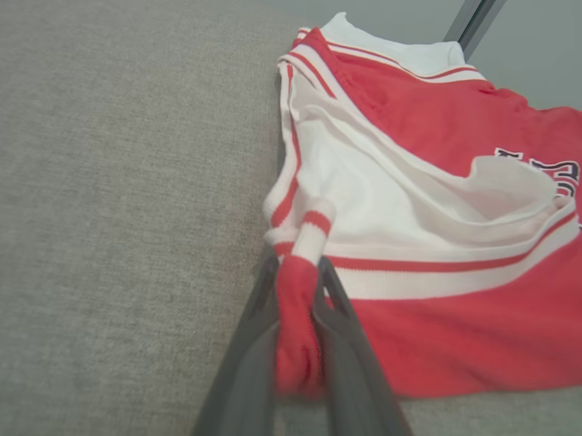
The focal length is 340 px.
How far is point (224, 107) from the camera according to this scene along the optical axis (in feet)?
0.569

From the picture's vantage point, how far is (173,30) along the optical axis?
218 millimetres

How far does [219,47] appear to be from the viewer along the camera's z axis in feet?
0.711

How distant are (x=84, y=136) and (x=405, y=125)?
0.159 m

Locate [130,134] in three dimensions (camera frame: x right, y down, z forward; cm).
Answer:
(-6.7, -3.5, 14.6)

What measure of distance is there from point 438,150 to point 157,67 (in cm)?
15.8

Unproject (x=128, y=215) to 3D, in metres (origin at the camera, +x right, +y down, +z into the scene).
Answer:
(-0.058, -0.001, 0.121)

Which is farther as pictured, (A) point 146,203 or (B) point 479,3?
(B) point 479,3

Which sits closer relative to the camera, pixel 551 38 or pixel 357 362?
pixel 357 362

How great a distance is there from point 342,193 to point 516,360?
89mm

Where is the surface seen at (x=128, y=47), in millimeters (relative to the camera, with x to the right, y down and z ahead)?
(-89, -94, 191)

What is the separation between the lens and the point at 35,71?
16.0 cm

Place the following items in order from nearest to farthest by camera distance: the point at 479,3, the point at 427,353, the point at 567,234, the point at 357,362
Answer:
1. the point at 357,362
2. the point at 427,353
3. the point at 567,234
4. the point at 479,3

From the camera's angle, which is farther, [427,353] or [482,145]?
[482,145]

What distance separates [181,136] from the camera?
152mm

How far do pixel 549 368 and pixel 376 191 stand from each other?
0.096 meters

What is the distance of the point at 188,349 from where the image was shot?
98mm

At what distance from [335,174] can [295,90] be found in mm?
66

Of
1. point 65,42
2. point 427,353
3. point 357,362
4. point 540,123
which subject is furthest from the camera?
point 540,123

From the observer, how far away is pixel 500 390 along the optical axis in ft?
0.375

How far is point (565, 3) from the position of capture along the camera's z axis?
56.1 cm

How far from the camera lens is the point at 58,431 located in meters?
0.081

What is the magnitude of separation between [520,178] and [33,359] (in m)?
0.194
